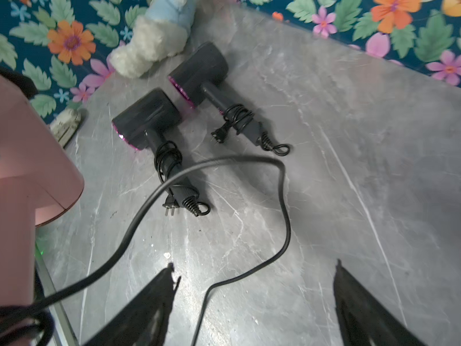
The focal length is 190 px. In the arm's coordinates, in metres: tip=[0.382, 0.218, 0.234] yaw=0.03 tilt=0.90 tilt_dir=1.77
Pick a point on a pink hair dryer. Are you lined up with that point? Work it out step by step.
Pink hair dryer: at (22, 180)
Where the gripper would land if lowered straight down: (279, 267)
Error right in the picture ≈ -0.196 m
Error up in the picture ≈ 0.063 m
Picture right, in the arm's axes = (cos(yaw), sin(yaw)) = (cos(0.03), sin(0.03)) = (1.000, 0.030)
Picture up, in the arm's axes = (-sin(yaw), cos(yaw)) = (-0.030, 1.000)
Move = error right × picture right + error up × picture up = -0.196 × (1.000, 0.030) + 0.063 × (-0.030, 1.000) = (-0.198, 0.057) m
Target = tip + move = (0.382, 0.218) + (-0.198, 0.057) = (0.184, 0.275) m
Length of the move = √((-0.198)² + 0.057²) = 0.206 m
Lined up (within 0.02 m)? 0.206 ≥ 0.02, so no
